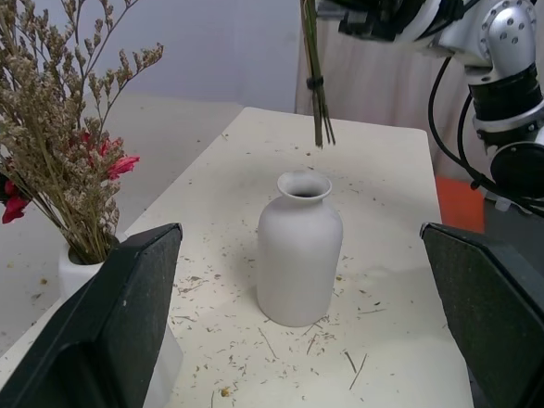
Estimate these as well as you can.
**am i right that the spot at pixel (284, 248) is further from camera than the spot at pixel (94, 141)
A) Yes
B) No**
A)

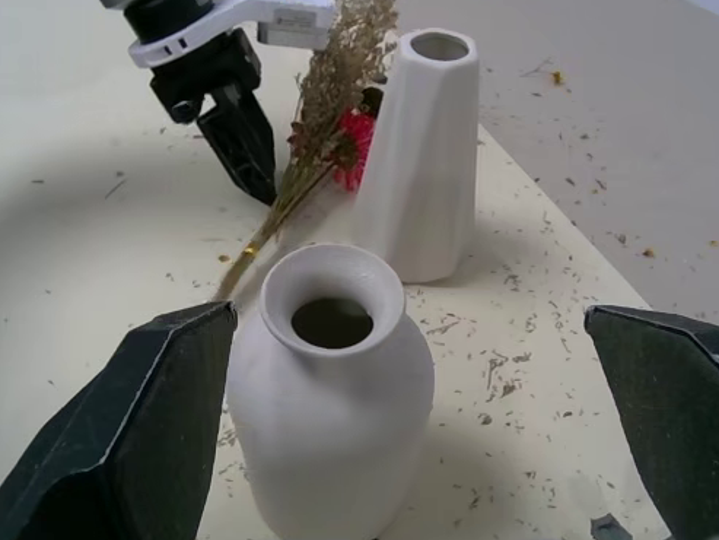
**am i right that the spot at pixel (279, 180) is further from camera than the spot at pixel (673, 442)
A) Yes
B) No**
A)

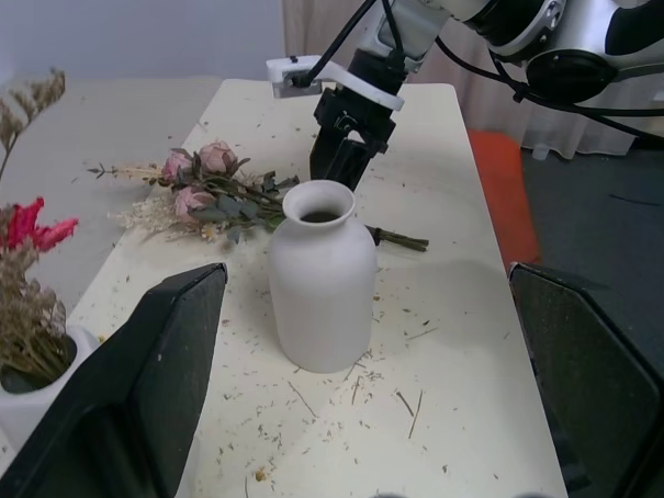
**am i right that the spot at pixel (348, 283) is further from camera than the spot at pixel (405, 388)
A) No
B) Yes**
A)

